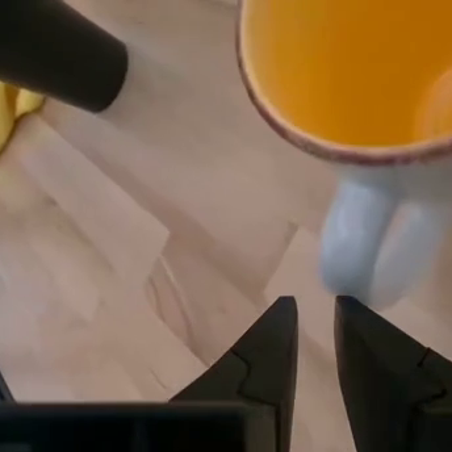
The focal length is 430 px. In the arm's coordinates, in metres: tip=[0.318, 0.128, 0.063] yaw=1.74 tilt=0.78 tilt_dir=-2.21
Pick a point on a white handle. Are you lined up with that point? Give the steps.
White handle: at (358, 250)
Spot straight below the gripper: (417, 313)
Gap right in the picture ≈ 0.009 m, after correcting for the viewing angle (in raw pixels, the point is left of the landing spot)
Gap up in the picture ≈ 0.016 m
Picture right, in the arm's axes = (cos(yaw), sin(yaw)) = (cos(1.74), sin(1.74)) = (-0.168, 0.986)
Picture up, in the arm's axes = (-sin(yaw), cos(yaw)) = (-0.986, -0.168)
Move = gap right · picture right + gap up · picture up = 0.009 · (-0.168, 0.986) + 0.016 · (-0.986, -0.168) = (-0.017, 0.006) m
Target = tip + move = (0.318, 0.128) + (-0.017, 0.006) = (0.301, 0.134) m
Length of the move = √((-0.017)² + 0.006²) = 0.018 m
Lined up (within 0.02 m)? 0.018 < 0.02, so yes
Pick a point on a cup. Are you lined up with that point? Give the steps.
Cup: at (443, 93)
Spot straight below the gripper: (417, 313)
Gap right in the picture ≈ 0.018 m
Gap up in the picture ≈ 0.088 m
Picture right, in the arm's axes = (cos(yaw), sin(yaw)) = (cos(1.74), sin(1.74)) = (-0.168, 0.986)
Picture up, in the arm's axes = (-sin(yaw), cos(yaw)) = (-0.986, -0.168)
Move = gap right · picture right + gap up · picture up = 0.018 · (-0.168, 0.986) + 0.088 · (-0.986, -0.168) = (-0.090, 0.003) m
Target = tip + move = (0.318, 0.128) + (-0.090, 0.003) = (0.228, 0.131) m
Length of the move = √((-0.090)² + 0.003²) = 0.090 m
Lined up (within 0.02 m)? 0.090 ≥ 0.02, so no
